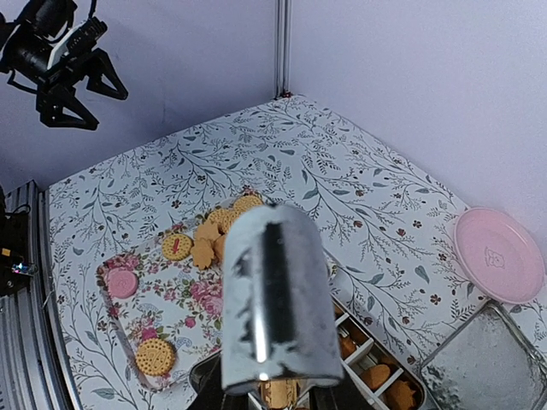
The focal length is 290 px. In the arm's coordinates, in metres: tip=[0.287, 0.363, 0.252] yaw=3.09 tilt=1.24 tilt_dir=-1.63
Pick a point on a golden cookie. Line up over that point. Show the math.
Golden cookie: at (155, 358)
Where the gripper would land: (278, 352)
Error right in the image ≈ -0.141 m
Error up in the image ≈ 0.052 m (measured parallel to the ground, though from here the point appears below the landing spot)
Image right, in the arm's axes = (cos(yaw), sin(yaw)) = (cos(3.09), sin(3.09)) = (-0.999, 0.052)
Image up, in the arm's axes = (-sin(yaw), cos(yaw)) = (-0.052, -0.999)
Move = error right × image right + error up × image up = -0.141 × (-0.999, 0.052) + 0.052 × (-0.052, -0.999) = (0.138, -0.059) m
Target = tip + move = (0.287, 0.363) + (0.138, -0.059) = (0.425, 0.304) m
Distance to move = √(0.138² + (-0.059)²) = 0.150 m
Lined up to begin with (within 0.02 m)? 0.150 ≥ 0.02, so no
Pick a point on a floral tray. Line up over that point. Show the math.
Floral tray: at (175, 307)
Where the gripper would land: (278, 352)
Error right in the image ≈ -0.130 m
Error up in the image ≈ 0.126 m
Image right, in the arm's axes = (cos(yaw), sin(yaw)) = (cos(3.09), sin(3.09)) = (-0.999, 0.052)
Image up, in the arm's axes = (-sin(yaw), cos(yaw)) = (-0.052, -0.999)
Move = error right × image right + error up × image up = -0.130 × (-0.999, 0.052) + 0.126 × (-0.052, -0.999) = (0.123, -0.133) m
Target = tip + move = (0.287, 0.363) + (0.123, -0.133) = (0.410, 0.230) m
Distance to move = √(0.123² + (-0.133)²) = 0.181 m
Lined up to begin with (within 0.02 m)? 0.181 ≥ 0.02, so no
